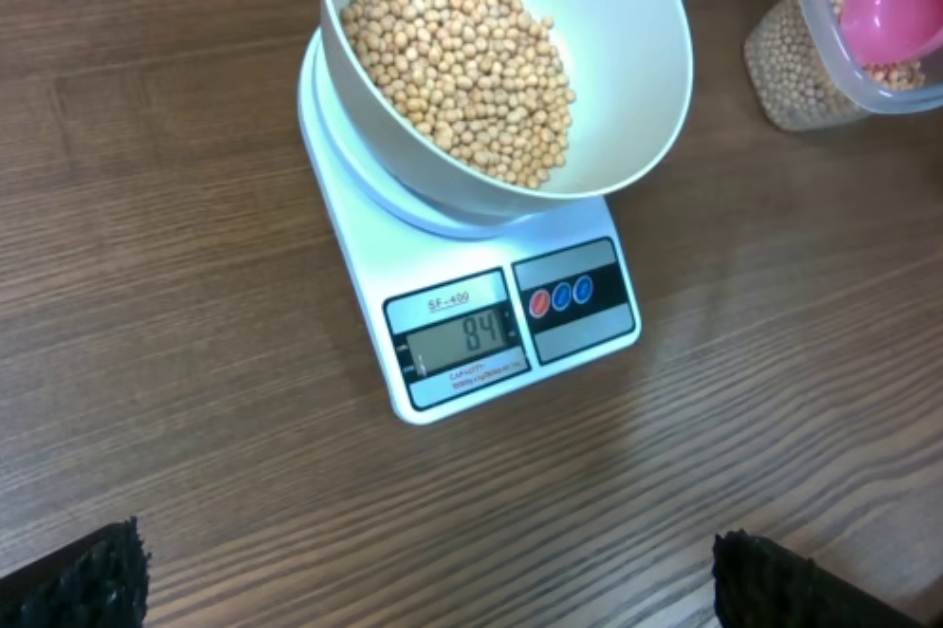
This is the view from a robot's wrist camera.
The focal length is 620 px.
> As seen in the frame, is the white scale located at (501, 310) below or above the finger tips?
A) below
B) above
B
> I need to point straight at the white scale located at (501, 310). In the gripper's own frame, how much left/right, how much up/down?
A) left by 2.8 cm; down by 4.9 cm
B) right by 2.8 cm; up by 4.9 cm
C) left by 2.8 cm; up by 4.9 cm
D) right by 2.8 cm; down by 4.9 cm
D
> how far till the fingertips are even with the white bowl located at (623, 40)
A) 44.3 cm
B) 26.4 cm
B
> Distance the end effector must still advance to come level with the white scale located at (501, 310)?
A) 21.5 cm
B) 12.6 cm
A
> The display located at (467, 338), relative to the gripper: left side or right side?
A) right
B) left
A
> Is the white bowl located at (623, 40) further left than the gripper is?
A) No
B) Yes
A
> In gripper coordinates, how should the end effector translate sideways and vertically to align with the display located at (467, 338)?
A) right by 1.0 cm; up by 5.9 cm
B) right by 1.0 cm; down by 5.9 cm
B
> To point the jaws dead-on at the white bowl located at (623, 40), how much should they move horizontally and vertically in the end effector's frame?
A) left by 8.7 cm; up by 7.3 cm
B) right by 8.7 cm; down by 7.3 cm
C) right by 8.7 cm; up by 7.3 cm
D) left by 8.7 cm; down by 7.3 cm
C
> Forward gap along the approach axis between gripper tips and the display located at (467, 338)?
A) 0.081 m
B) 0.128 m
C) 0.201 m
C
